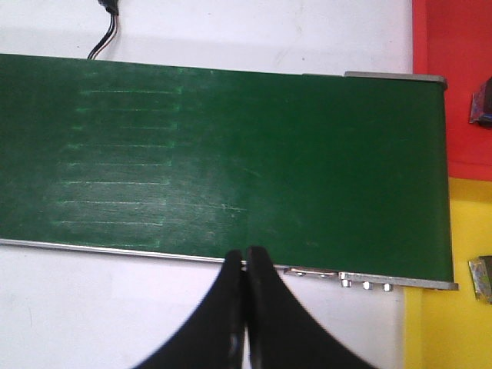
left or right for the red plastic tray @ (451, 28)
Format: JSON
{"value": "right"}
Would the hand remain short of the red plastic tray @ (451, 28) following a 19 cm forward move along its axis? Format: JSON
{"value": true}
